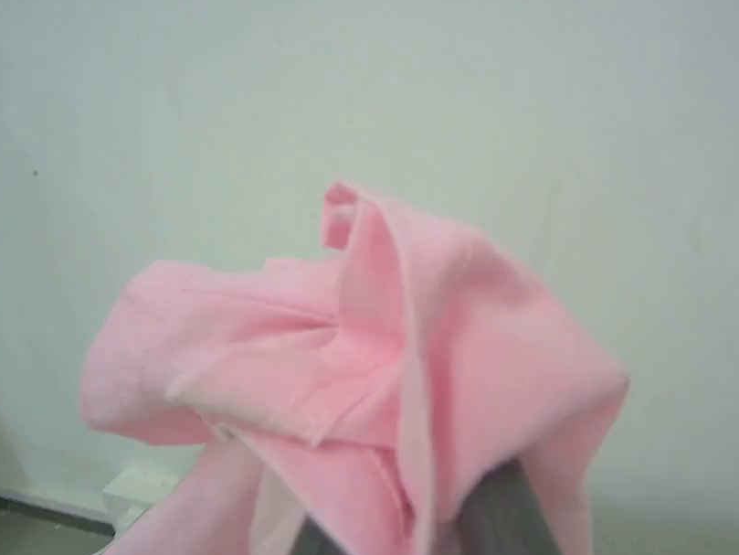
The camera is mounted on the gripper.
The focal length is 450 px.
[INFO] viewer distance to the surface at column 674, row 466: 435 mm
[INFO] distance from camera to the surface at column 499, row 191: 383 mm
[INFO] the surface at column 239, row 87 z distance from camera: 416 mm
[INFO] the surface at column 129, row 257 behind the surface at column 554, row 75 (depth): 189 mm
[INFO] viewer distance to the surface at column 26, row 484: 776 mm
